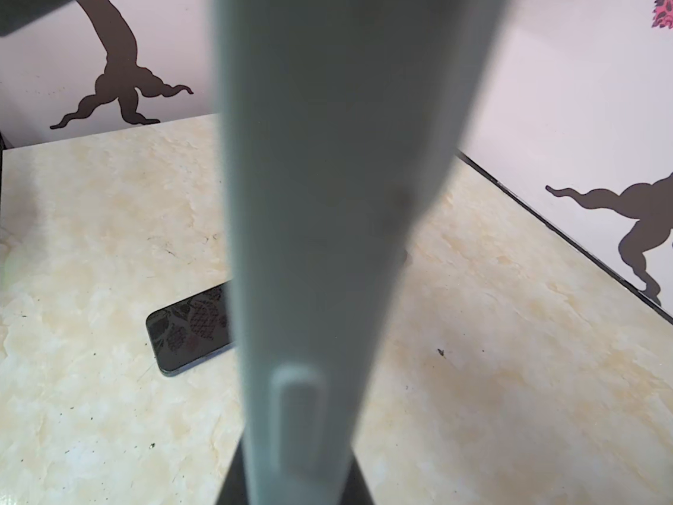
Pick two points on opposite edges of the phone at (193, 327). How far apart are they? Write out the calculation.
Actual span ~ 6.7 cm
Edge pixels: (182, 300), (207, 359)
Span in pixels = sqrt((207 - 182)**2 + (359 - 300)**2) = 64 px
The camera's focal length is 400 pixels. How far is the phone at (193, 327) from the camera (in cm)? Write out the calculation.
Distance = focal length * actual span / span in pixels = 400 * 6.7 / 64 = 41.9 cm
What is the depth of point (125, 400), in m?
0.361
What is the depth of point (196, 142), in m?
0.671
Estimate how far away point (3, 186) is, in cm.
55.2
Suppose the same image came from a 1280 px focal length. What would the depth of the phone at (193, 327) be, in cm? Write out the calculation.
Distance = focal length * actual span / span in pixels = 1280 * 6.7 / 64 = 134.0 cm
